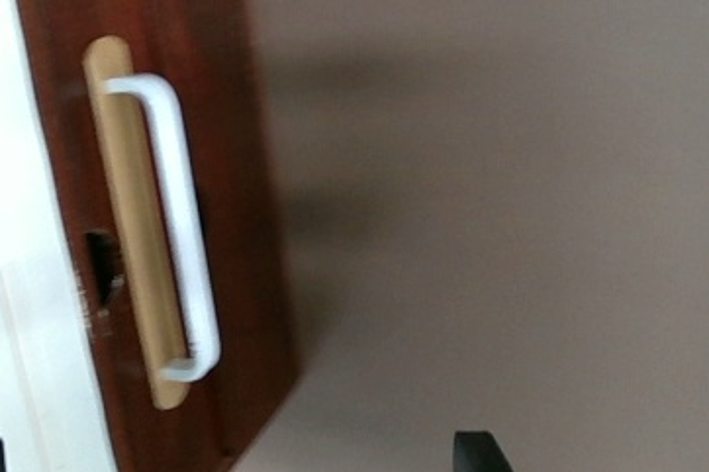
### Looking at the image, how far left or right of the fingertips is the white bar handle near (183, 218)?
left: 38mm

